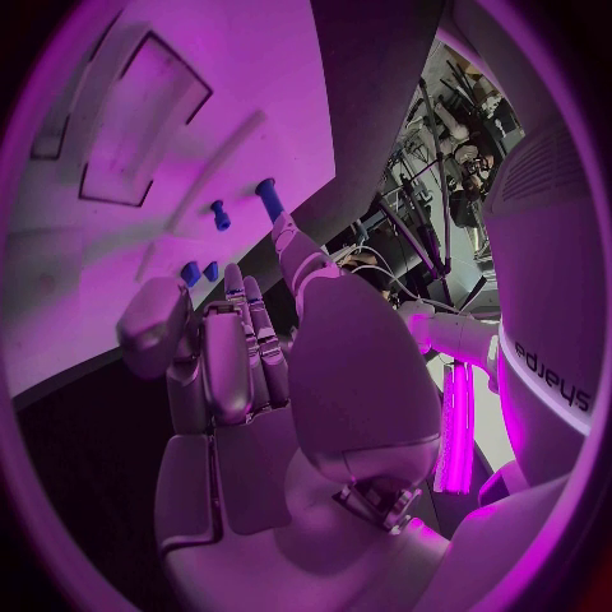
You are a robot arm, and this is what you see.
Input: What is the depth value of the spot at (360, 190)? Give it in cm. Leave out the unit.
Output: 35.4
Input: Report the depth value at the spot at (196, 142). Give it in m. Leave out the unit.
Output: 0.078
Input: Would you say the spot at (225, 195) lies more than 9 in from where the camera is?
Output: No.
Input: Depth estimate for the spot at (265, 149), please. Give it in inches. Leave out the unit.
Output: 4.7
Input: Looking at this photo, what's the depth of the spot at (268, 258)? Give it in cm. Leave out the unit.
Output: 37.9
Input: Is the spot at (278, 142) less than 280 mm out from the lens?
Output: Yes.
